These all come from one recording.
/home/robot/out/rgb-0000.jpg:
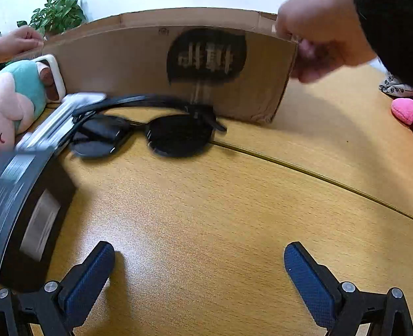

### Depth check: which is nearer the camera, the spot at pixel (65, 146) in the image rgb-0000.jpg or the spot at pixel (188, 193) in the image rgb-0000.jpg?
the spot at pixel (188, 193) in the image rgb-0000.jpg

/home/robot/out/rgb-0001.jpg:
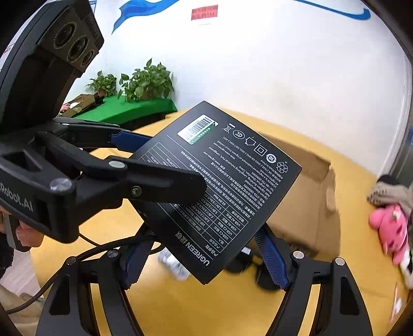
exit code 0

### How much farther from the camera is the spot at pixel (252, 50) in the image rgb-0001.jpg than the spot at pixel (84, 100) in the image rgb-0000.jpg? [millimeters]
481 mm

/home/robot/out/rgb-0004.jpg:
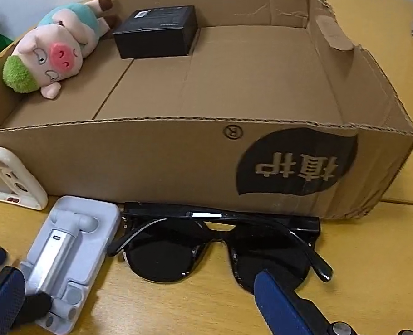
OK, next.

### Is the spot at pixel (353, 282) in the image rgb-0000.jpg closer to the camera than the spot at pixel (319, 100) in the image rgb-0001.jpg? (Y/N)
Y

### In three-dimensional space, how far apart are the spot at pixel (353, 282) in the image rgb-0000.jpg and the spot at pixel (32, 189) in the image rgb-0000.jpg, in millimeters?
approx. 227 mm

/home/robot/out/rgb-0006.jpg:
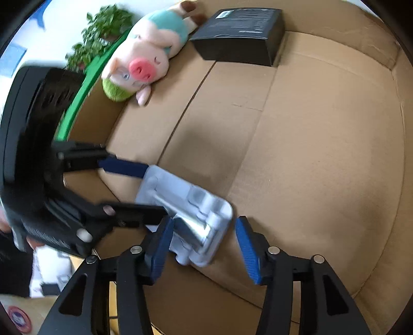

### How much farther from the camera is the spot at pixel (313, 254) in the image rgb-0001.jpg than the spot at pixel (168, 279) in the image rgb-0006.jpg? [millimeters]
64 mm

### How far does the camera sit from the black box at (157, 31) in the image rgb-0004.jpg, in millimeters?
approx. 329 mm

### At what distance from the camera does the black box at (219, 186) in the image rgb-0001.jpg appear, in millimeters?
approx. 105 mm

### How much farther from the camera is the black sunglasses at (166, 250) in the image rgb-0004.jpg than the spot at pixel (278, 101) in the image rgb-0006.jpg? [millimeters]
52 mm

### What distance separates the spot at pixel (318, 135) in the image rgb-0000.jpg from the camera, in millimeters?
approx. 198 mm

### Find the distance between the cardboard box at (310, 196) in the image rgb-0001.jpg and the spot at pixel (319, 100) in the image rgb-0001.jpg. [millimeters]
approx. 635 mm

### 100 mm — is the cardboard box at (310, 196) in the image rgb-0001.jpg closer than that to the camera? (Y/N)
N

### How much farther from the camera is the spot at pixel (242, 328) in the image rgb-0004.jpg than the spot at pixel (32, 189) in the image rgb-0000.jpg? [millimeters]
58 mm

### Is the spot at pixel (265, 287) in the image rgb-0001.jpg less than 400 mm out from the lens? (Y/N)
Y

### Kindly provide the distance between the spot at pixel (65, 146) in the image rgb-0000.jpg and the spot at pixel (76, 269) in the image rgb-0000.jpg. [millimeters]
approx. 147 mm

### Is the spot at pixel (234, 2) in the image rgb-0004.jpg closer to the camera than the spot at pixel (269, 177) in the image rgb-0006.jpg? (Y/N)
N

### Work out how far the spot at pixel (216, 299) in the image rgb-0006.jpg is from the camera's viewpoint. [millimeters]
approx. 104 mm

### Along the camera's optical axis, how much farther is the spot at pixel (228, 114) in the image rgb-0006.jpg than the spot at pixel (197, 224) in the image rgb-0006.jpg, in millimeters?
approx. 28 mm

